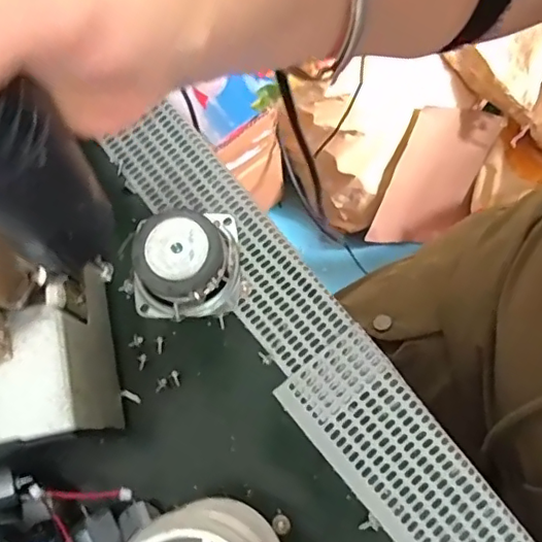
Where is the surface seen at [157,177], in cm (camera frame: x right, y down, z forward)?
(-6.4, -5.2, 32.3)

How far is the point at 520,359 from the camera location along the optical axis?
1.168 feet

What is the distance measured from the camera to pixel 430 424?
0.917 ft

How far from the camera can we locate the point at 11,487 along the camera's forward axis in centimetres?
25.3

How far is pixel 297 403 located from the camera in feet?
0.937

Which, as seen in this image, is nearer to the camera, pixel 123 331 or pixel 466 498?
pixel 466 498

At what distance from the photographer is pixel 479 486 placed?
271 mm

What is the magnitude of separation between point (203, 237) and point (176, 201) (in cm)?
4.7

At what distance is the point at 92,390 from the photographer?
0.243 metres

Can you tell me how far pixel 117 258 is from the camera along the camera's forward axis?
1.015ft

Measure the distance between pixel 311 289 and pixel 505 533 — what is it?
14.6 cm

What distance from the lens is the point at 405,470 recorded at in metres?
0.275

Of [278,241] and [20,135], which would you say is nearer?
[20,135]

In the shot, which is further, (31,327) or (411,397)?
(411,397)

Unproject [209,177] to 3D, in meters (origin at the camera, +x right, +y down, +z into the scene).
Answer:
(-0.034, -0.052, 0.322)

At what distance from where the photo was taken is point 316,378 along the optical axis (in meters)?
0.289

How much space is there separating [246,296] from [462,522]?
0.149 meters

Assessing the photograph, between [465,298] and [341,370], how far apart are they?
18.3cm

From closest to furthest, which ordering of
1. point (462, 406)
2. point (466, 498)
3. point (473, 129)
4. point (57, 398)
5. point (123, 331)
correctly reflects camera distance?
point (57, 398) → point (466, 498) → point (123, 331) → point (462, 406) → point (473, 129)

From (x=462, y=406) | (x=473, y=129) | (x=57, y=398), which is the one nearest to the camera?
(x=57, y=398)

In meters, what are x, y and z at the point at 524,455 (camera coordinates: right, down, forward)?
(0.156, 0.114, 0.353)

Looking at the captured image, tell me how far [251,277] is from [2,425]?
5.51 inches
